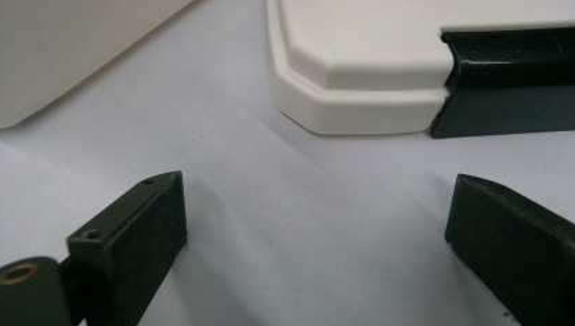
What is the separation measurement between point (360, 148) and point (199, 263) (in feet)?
0.23

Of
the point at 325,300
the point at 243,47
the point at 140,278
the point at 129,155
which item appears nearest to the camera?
the point at 140,278

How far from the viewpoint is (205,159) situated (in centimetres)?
11.1

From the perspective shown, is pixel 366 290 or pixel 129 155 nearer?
pixel 366 290

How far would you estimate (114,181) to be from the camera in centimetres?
10.8

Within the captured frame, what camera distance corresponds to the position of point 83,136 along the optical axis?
11.6 cm

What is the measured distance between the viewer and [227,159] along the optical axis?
11.1 cm

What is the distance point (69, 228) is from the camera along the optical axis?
0.328 feet

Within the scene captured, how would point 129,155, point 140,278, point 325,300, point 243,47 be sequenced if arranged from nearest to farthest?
point 140,278
point 325,300
point 129,155
point 243,47

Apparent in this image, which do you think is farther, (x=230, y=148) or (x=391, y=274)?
(x=230, y=148)

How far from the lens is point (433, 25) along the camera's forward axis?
3.93 inches

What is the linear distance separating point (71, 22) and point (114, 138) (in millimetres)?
44

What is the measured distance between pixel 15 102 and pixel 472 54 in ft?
0.52

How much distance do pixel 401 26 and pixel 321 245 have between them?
0.08 meters

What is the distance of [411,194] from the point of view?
10.5cm

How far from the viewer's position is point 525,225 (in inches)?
2.39

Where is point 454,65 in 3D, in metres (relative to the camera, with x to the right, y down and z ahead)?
(0.052, -0.031, 0.094)

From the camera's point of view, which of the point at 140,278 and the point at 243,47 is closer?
the point at 140,278

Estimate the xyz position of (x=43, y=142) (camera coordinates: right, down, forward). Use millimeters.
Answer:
(-95, -8, 115)

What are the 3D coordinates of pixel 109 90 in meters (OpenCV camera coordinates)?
(-0.076, -0.031, 0.127)

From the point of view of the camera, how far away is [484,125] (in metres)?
0.11

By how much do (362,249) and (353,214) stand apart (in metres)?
0.01

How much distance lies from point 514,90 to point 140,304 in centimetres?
12.4
